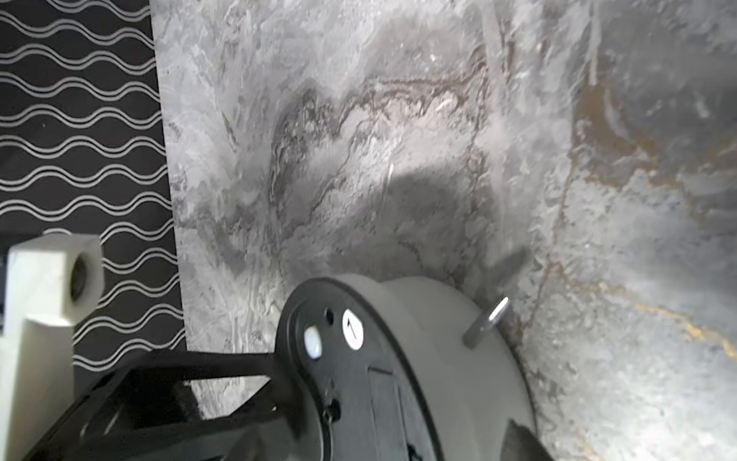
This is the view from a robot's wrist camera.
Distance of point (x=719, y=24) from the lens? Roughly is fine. 10 cm.
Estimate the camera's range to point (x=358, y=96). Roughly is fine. 23 cm.
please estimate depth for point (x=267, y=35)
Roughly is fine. 32 cm.
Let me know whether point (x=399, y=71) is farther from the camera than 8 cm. Yes.
